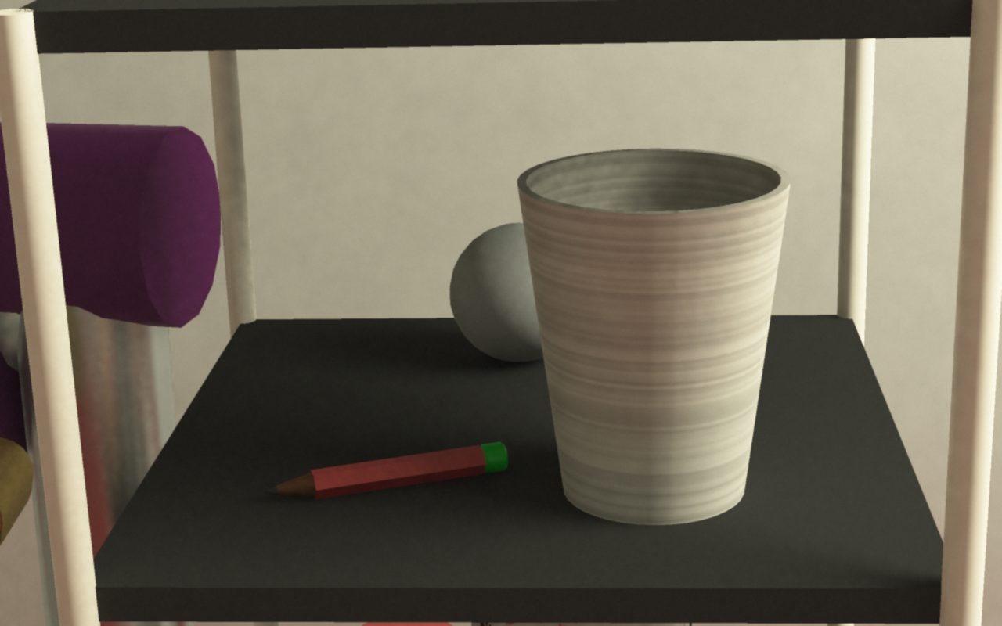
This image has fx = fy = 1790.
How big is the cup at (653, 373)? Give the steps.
Real size: about 13.0 cm
Edges: (653, 149), (653, 524)
Size in pixels = 524 - 149 = 375 px
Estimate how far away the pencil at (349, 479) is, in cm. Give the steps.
Real size: about 8.5 cm
Edges: (264, 492), (507, 455)
Size in pixels = sqrt((507 - 264)^2 + (492 - 455)^2) = 246 px
Distance = focal length * real size / size in pixels = 1790 * 8.5 / 246 = 61.8 cm
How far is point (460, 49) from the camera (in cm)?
125.0
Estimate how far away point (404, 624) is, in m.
1.001
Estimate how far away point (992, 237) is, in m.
0.495
